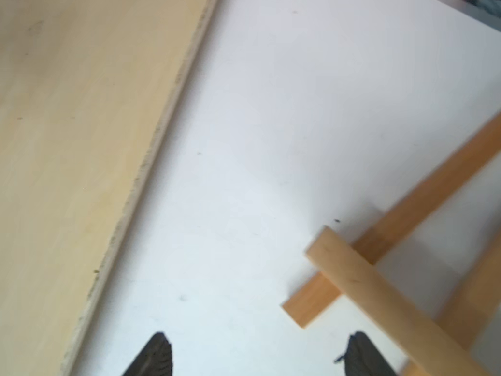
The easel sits 12.1 cm from the gripper's fingertips.
